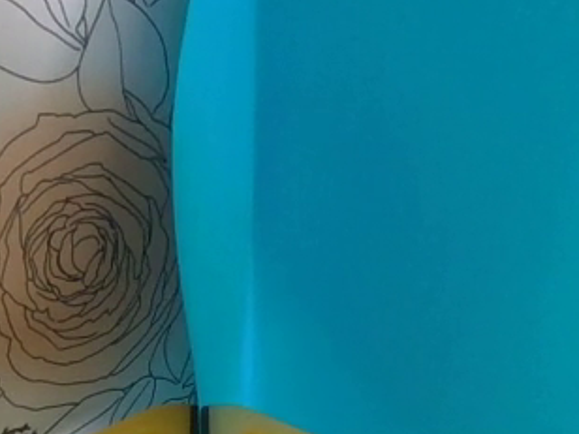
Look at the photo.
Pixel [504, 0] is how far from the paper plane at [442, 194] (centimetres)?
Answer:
3.0 cm
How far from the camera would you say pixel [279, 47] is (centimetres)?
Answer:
11.1 cm
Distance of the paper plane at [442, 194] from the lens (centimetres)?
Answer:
11.5 cm
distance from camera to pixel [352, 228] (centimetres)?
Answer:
11.6 cm
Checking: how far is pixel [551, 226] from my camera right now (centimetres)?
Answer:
11.7 cm
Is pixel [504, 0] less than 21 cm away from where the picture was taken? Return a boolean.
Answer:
True
